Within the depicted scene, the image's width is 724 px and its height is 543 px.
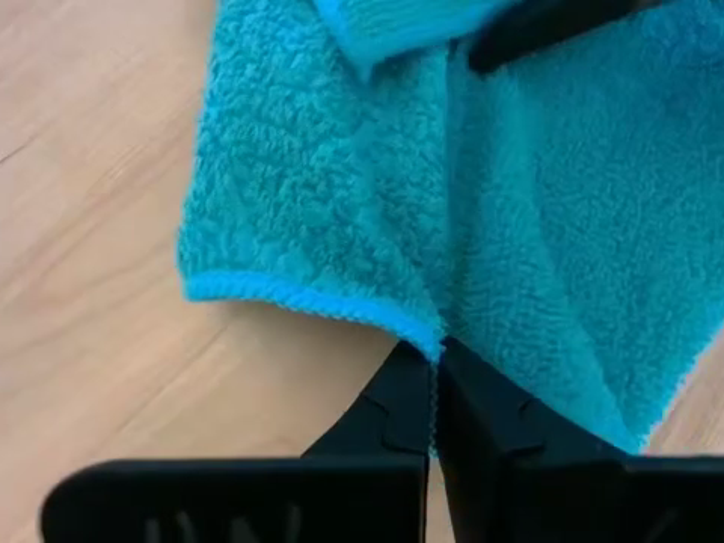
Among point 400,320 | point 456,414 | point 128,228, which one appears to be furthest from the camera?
point 128,228

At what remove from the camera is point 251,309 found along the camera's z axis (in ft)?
0.385

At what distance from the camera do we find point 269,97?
0.109 m

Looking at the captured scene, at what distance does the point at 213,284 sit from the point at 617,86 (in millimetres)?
111

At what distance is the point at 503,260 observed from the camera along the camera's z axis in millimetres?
113

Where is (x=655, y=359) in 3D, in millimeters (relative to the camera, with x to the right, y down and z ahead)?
(72, 22, 116)

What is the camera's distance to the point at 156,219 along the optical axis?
0.392 ft

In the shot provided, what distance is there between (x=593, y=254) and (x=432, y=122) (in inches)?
1.99

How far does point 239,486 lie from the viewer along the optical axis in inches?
1.38

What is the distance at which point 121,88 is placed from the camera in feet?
0.409

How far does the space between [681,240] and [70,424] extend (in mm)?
153

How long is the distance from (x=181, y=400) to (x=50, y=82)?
8.6 centimetres

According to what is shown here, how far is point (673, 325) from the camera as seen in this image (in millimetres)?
118

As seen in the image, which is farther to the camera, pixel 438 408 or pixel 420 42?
pixel 420 42

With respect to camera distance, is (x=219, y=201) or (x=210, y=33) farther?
(x=210, y=33)

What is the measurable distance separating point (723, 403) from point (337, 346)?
0.328 feet

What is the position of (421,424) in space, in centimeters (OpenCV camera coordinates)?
(0.8, 2.1, 6.5)

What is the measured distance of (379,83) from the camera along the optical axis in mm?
115

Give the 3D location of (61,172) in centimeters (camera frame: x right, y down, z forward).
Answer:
(-7.3, -2.4, 12.0)

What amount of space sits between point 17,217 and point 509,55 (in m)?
0.124

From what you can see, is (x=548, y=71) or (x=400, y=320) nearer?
(x=400, y=320)

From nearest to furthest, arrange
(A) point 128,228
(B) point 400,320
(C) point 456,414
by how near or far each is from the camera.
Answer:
(C) point 456,414 → (B) point 400,320 → (A) point 128,228

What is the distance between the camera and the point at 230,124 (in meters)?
0.108
